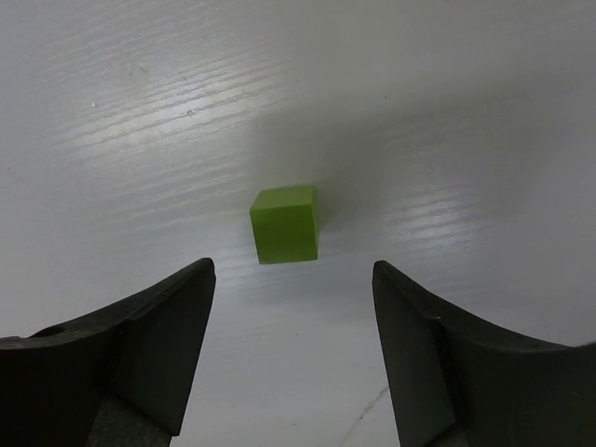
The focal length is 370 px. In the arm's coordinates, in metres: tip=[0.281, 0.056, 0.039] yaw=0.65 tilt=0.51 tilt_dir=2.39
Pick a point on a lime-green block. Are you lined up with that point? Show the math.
Lime-green block: at (284, 211)
Where the gripper would land: (292, 265)
Error right in the picture ~ -0.003 m
Error up in the picture ~ 0.024 m
Picture right, in the arm's axes = (cos(yaw), sin(yaw)) = (cos(0.65), sin(0.65)) = (0.796, 0.605)
Picture up, in the arm's axes = (-sin(yaw), cos(yaw)) = (-0.605, 0.796)
Move = error right * picture right + error up * picture up = -0.003 * (0.796, 0.605) + 0.024 * (-0.605, 0.796) = (-0.017, 0.017) m
New position = tip + move = (0.281, 0.056) + (-0.017, 0.017) = (0.264, 0.073) m
Distance to move = sqrt((-0.017)**2 + 0.017**2) = 0.024 m
Lined up (within 0.02 m)? 0.024 >= 0.02, so no
